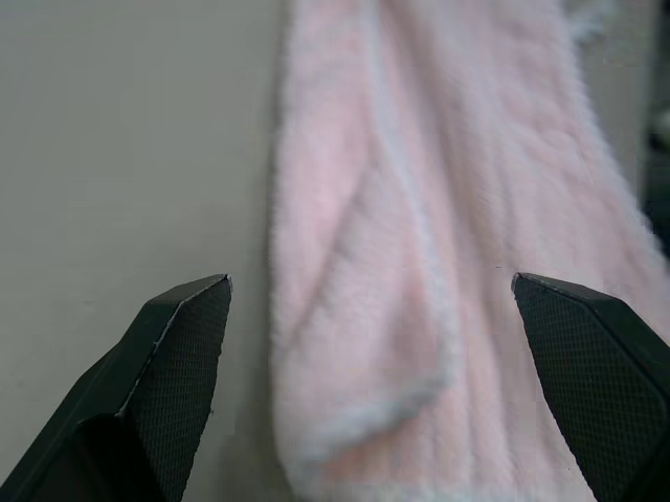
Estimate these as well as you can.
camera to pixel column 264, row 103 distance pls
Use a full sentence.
In this image, the depth of pixel column 264, row 103 is roughly 0.226 meters.
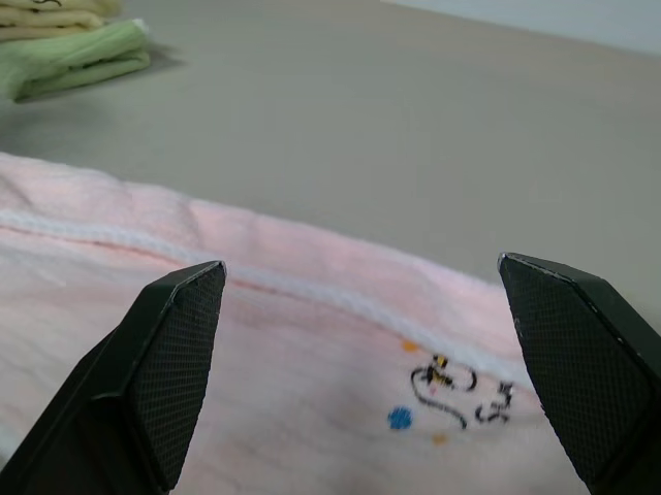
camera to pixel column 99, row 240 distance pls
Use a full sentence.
In this image, the depth of pixel column 99, row 240 is roughly 0.243 meters.
